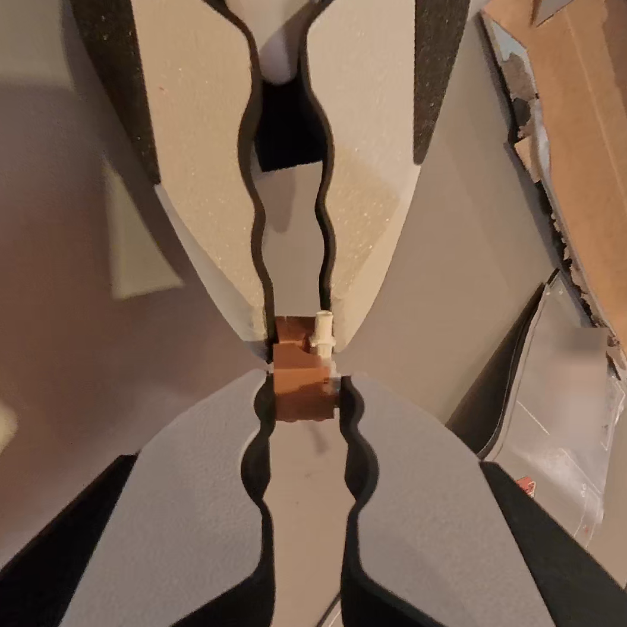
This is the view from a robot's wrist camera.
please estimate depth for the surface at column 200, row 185 0.133 metres
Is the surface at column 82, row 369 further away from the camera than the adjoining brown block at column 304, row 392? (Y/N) Y
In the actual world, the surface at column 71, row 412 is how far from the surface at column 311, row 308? 0.126 metres
